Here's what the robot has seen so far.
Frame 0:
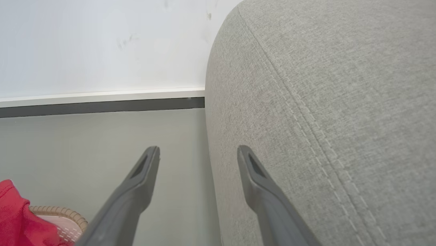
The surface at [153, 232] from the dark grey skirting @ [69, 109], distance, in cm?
Approximately 44.2 centimetres.
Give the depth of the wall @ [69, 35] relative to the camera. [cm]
The camera is 41.8 centimetres from the wall @ [69, 35].
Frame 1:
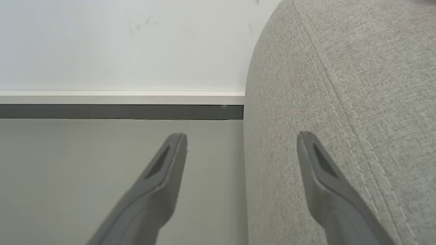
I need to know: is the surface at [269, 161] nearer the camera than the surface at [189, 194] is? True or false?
true
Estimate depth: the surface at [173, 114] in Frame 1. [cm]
Somewhere near 57.7 centimetres.
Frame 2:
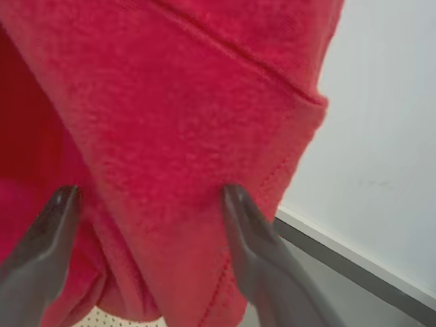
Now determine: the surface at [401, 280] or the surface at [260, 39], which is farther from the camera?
The surface at [401, 280], I'd say.
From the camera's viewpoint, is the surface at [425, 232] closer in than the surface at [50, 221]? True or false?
false
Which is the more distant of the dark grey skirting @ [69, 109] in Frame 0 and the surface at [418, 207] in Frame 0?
The dark grey skirting @ [69, 109] in Frame 0 is deeper.
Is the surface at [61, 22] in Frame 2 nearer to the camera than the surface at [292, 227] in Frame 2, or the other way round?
It's the surface at [61, 22] in Frame 2.
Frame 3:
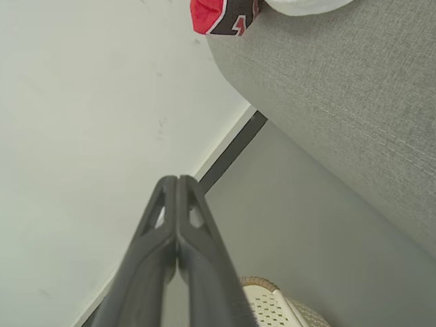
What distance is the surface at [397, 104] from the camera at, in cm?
19.7 centimetres.
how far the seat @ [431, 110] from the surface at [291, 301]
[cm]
About 32.7 centimetres.
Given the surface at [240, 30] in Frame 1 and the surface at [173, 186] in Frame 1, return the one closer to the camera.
The surface at [173, 186] in Frame 1 is nearer the lens.
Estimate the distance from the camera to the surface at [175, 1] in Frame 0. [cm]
Approximately 40.7 centimetres.
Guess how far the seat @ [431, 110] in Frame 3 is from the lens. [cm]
Roughly 18.0 centimetres.
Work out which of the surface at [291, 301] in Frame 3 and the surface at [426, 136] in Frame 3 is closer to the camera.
The surface at [426, 136] in Frame 3.
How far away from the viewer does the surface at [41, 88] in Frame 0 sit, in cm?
48.7 centimetres from the camera.
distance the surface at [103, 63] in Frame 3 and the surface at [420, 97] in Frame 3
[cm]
~54.1 centimetres
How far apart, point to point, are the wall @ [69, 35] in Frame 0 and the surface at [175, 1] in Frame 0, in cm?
roughly 24.5 centimetres
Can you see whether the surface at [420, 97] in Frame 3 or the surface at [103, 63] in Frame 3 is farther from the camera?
The surface at [103, 63] in Frame 3 sits farther back.
